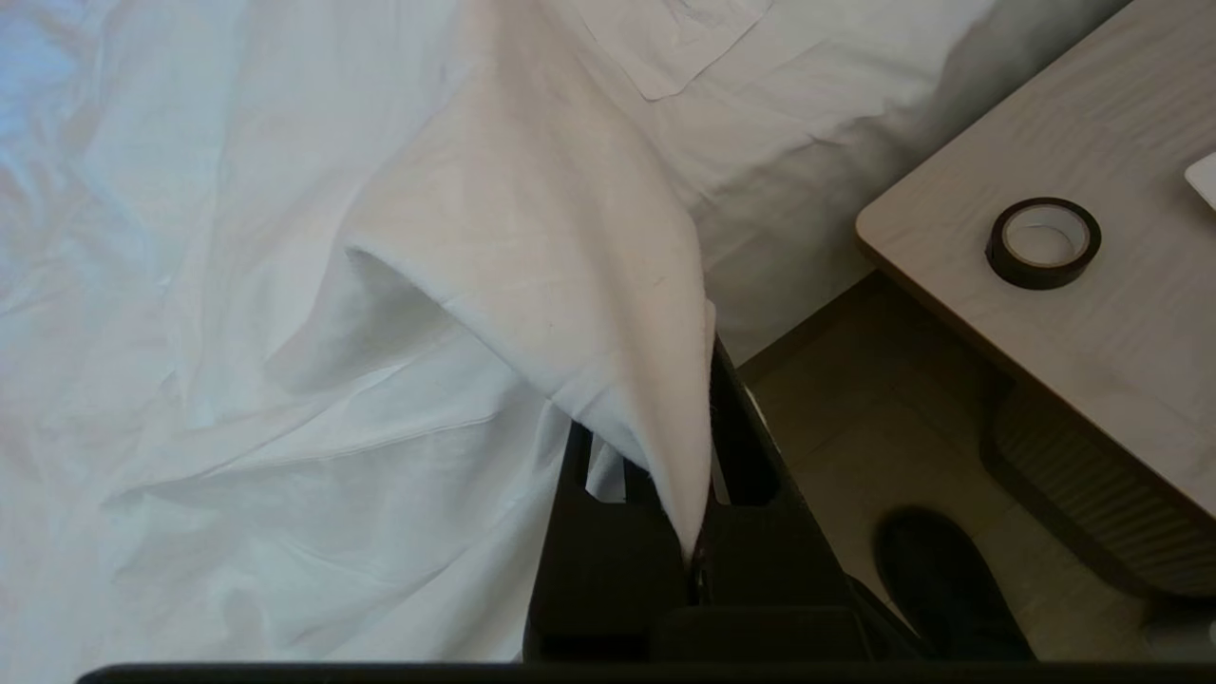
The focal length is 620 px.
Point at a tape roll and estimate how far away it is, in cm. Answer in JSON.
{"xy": [1036, 269], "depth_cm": 36.3}
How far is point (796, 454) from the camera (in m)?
0.91
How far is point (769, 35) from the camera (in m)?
0.43
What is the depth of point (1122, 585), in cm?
72.6
